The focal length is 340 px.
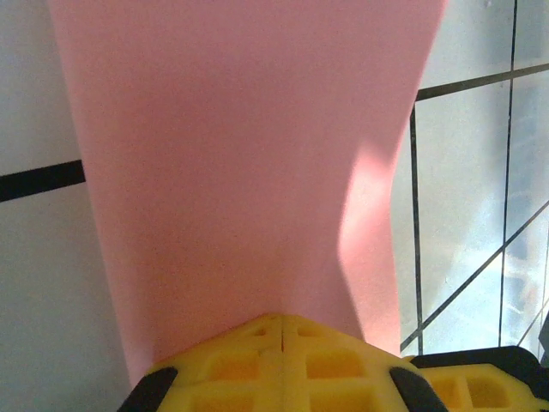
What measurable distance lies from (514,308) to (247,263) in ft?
0.804

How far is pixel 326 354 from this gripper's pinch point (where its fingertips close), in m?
0.025

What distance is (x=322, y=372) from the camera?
72 mm

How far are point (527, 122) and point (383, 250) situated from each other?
0.514ft

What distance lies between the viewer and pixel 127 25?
6.0cm

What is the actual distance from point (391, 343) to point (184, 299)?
0.097 m

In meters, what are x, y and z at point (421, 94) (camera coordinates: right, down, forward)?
(0.055, -0.042, 0.126)

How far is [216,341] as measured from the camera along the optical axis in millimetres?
75

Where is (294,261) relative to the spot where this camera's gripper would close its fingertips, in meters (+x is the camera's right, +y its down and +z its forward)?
(0.005, -0.019, 0.001)

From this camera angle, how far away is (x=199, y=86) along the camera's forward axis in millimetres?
70

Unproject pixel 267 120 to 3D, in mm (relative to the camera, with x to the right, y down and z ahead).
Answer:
(-1, -21, 83)

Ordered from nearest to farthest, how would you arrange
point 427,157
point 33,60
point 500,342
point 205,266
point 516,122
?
point 33,60, point 205,266, point 427,157, point 516,122, point 500,342

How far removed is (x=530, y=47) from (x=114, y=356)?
24.6cm

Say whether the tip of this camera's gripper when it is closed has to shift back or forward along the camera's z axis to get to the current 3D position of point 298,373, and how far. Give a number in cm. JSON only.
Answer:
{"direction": "back", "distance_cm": 3.1}

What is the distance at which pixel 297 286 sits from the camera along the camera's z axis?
0.097 meters

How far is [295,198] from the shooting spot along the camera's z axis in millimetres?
92

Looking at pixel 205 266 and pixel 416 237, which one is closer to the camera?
pixel 205 266

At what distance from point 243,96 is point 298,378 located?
0.060 m

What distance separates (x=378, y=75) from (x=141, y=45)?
0.073m

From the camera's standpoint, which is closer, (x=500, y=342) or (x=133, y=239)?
(x=133, y=239)

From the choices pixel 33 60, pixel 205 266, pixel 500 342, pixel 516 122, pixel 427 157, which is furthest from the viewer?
pixel 500 342

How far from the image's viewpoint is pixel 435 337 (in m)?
0.163

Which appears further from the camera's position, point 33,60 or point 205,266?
point 205,266

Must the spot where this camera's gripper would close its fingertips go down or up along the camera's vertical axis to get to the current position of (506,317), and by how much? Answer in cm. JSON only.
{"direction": "down", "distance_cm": 4.1}

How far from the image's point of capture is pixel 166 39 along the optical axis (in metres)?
0.065

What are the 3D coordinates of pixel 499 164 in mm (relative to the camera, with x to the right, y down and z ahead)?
(125, -24, 185)

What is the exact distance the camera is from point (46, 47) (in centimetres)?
5.4
